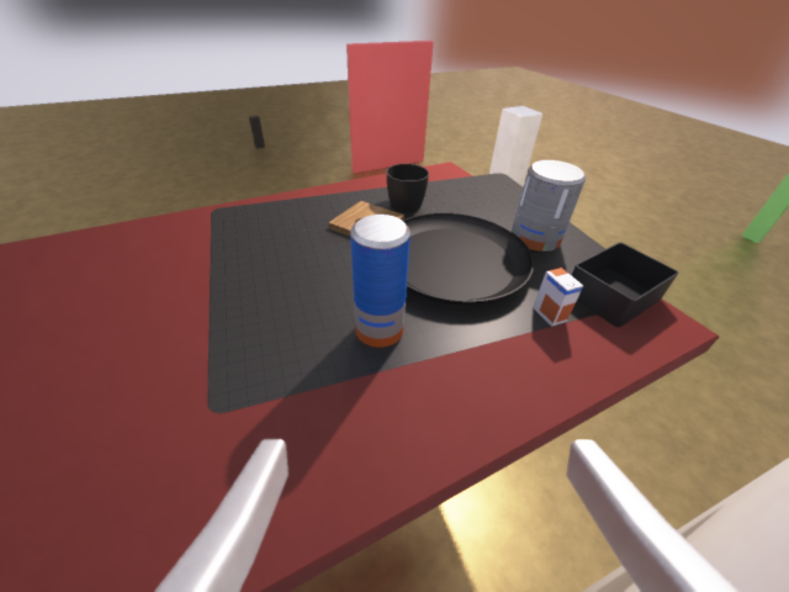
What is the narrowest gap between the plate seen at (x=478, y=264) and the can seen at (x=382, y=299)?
3.7 cm.
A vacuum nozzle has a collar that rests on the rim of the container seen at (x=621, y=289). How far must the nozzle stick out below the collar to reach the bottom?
4.1 cm.
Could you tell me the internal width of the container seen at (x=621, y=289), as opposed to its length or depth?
7.4 cm.
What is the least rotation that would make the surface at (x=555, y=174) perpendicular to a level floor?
88 deg.
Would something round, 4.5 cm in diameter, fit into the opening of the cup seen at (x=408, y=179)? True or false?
True.
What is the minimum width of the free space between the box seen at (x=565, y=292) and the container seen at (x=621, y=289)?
3.6 cm.
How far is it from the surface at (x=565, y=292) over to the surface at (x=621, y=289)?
14.2 cm.
